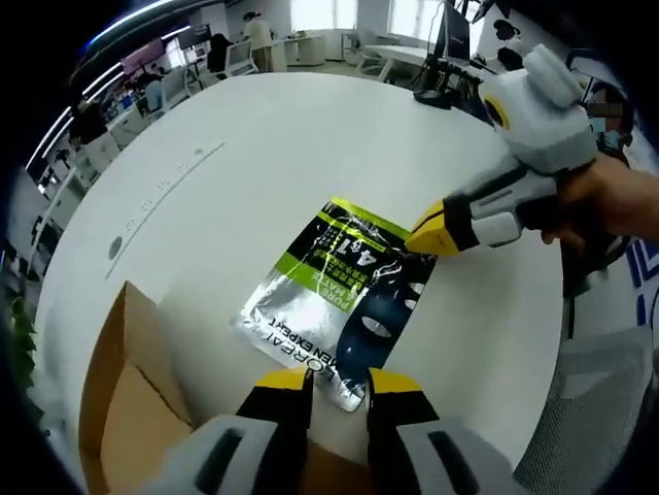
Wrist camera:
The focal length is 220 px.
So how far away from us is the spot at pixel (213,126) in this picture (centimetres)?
31.7 cm

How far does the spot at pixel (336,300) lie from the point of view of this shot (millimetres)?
171 mm

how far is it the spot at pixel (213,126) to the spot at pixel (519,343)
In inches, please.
23.5 in

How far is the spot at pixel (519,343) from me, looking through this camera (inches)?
6.0 in

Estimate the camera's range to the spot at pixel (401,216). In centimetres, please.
21.1 cm

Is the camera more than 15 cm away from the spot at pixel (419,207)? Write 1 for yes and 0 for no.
1

